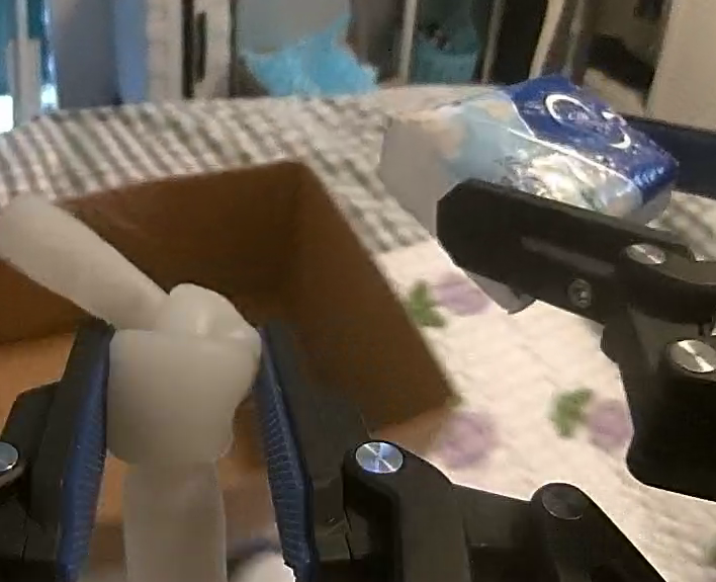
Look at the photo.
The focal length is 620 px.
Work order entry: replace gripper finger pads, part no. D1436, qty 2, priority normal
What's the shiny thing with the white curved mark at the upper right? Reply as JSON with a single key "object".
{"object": "shiny package"}
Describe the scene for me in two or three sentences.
A black gripper with blue-lined fingers holds a pale, translucent-looking object over an open brown box. To the right, another black gripper part is next to a shiny blue and silver package. Behind them is a grey and white checked cloth, with a pale floral-patterned one nearer the box.
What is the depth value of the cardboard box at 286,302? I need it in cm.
around 38.6 cm
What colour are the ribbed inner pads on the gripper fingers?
The ribbed pads are blue.
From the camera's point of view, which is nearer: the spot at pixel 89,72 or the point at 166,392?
the point at 166,392
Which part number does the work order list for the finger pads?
The work order lists part number D1436.
